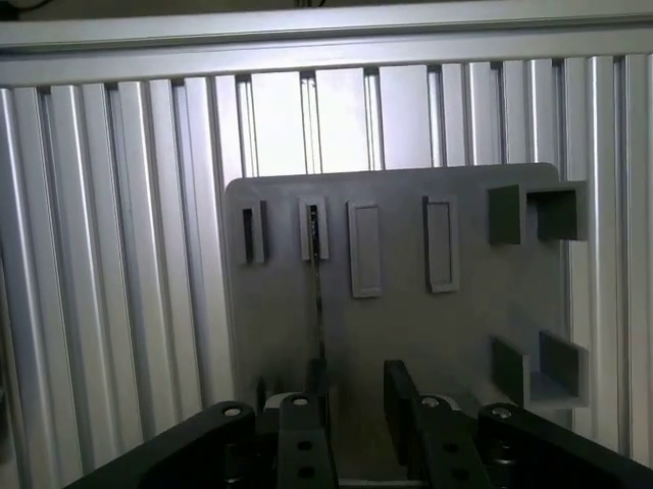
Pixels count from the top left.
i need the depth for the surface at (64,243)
About 25.0 cm
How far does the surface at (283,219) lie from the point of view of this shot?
About 24.4 cm
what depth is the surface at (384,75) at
About 24.9 cm
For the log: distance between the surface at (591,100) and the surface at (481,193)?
About 9.8 cm
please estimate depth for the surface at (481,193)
About 24.9 cm
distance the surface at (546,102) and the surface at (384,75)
About 10.6 cm
